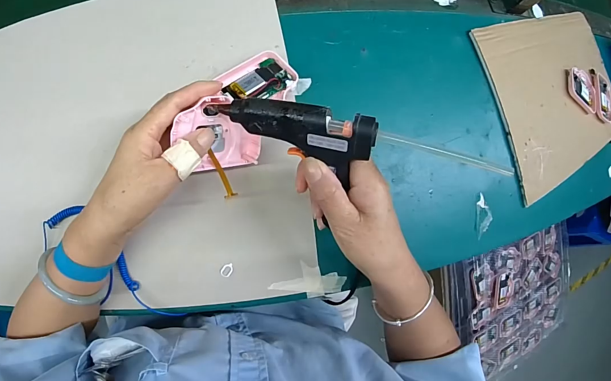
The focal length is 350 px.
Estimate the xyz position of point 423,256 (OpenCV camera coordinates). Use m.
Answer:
(0.138, 0.076, 0.382)

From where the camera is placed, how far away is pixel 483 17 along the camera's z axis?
1.349 ft

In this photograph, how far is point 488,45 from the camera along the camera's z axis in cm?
39.5

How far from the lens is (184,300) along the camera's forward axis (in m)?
0.321

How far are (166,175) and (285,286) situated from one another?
174 mm

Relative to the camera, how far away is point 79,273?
0.784 feet

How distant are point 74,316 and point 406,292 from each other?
295mm

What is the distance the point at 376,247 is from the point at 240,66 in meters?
0.217

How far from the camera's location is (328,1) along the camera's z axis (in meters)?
0.365

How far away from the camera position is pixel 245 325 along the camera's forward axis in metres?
0.352

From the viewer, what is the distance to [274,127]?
0.247 metres

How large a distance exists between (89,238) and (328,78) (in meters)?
0.281

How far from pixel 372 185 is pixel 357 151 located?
0.030m

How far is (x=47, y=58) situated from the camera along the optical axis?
291 millimetres

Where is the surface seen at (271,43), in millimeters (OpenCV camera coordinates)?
(-31, -155, 346)

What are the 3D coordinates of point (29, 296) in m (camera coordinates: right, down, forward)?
(-0.239, 0.105, 0.231)

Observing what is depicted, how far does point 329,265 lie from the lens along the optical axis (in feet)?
1.167
